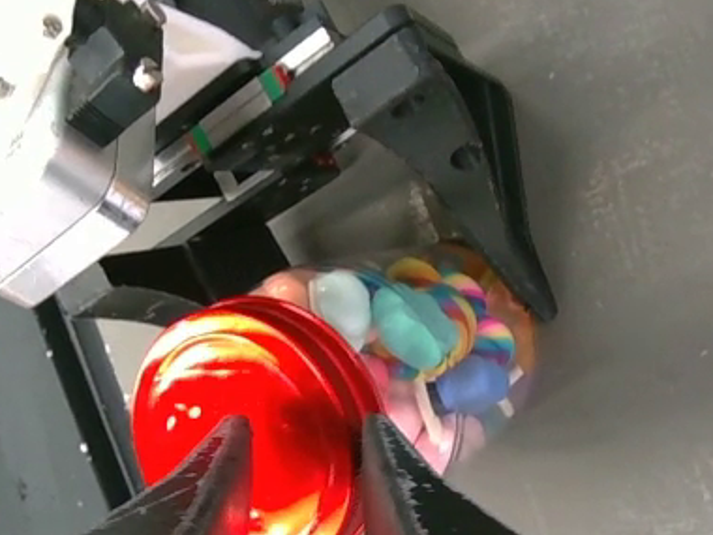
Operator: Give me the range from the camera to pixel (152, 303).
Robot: 214 millimetres
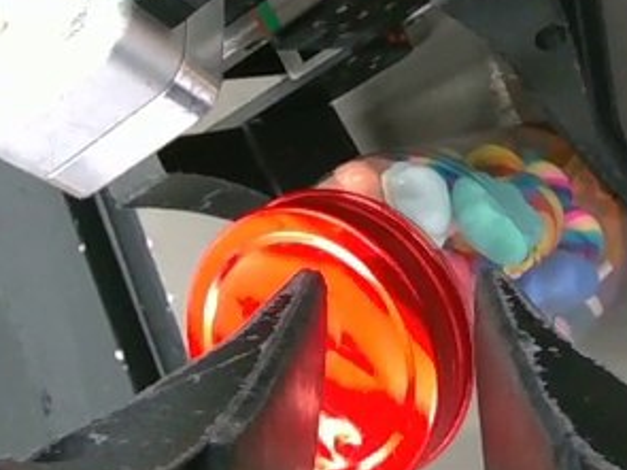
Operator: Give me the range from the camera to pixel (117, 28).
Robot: 138 millimetres
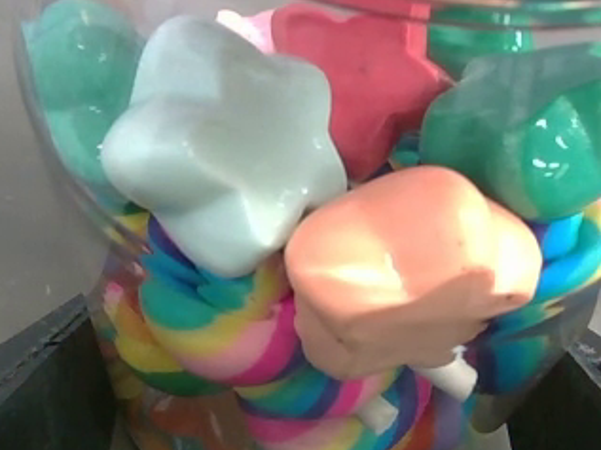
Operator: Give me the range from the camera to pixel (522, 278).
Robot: 63 millimetres
